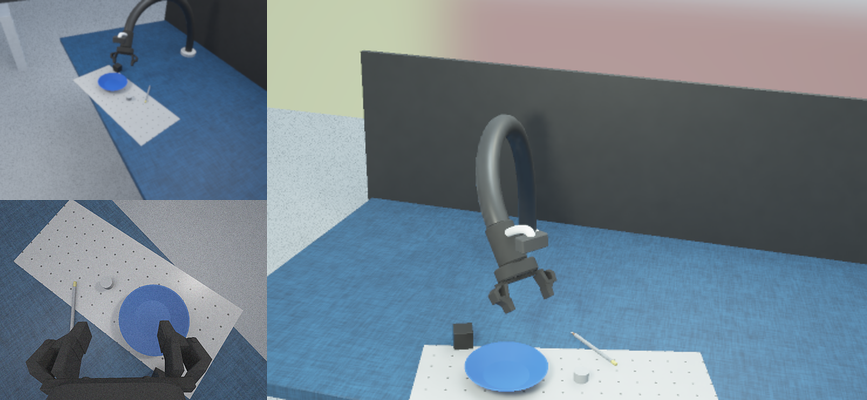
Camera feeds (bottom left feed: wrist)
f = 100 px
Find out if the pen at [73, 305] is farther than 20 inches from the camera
no
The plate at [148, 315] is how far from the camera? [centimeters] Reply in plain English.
Along the camera's viewing axis, the plate at [148, 315] is 22.8 centimeters out.
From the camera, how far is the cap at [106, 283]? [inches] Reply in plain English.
The estimated depth of the cap at [106, 283] from the camera is 8.9 inches.
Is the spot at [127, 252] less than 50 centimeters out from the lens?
yes
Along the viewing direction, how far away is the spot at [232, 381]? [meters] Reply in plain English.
From the viewpoint of this photo, the spot at [232, 381] is 0.211 meters away.
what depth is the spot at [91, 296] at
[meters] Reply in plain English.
The estimated depth of the spot at [91, 296] from the camera is 0.241 meters.
